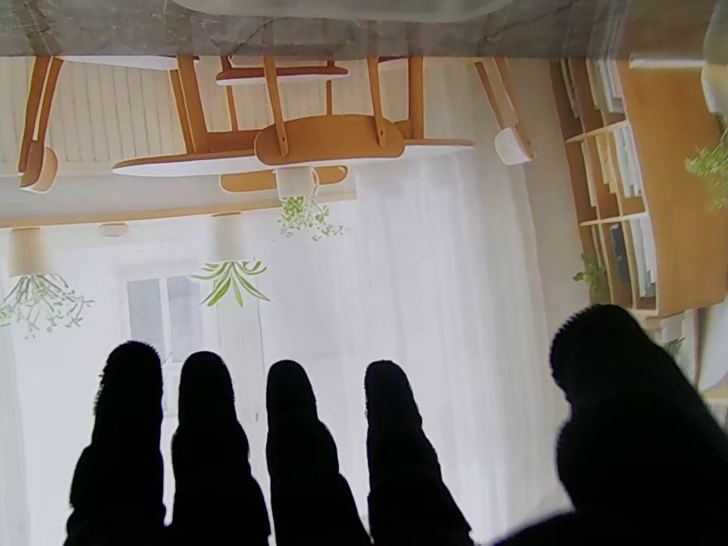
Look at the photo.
lens-to-point (596, 53) distance = 57.2 cm
distance camera to point (629, 274) = 57.2 cm
sensor-to-point (264, 208) distance = 46.5 cm
